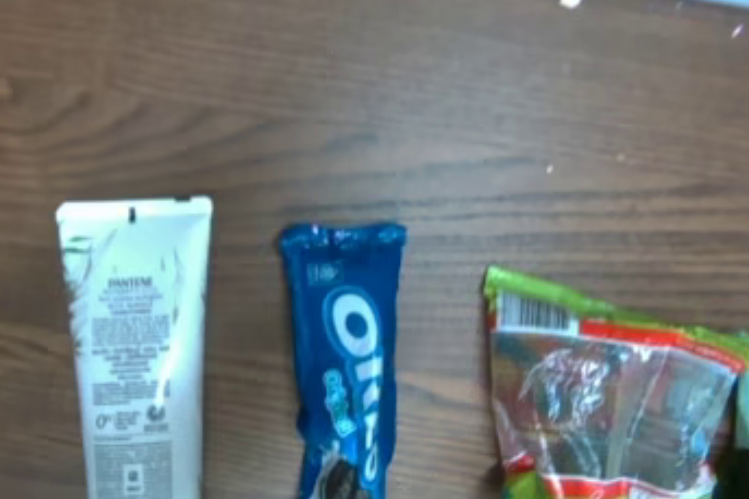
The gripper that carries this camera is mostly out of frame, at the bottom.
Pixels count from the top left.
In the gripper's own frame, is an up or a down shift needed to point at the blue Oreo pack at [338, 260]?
down
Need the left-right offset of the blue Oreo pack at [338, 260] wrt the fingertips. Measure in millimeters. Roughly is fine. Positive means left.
-5
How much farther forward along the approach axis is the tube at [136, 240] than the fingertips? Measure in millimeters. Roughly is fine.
243
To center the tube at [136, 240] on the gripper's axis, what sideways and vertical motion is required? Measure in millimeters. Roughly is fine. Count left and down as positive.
[95, 82]
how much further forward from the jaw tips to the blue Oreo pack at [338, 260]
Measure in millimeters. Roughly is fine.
230
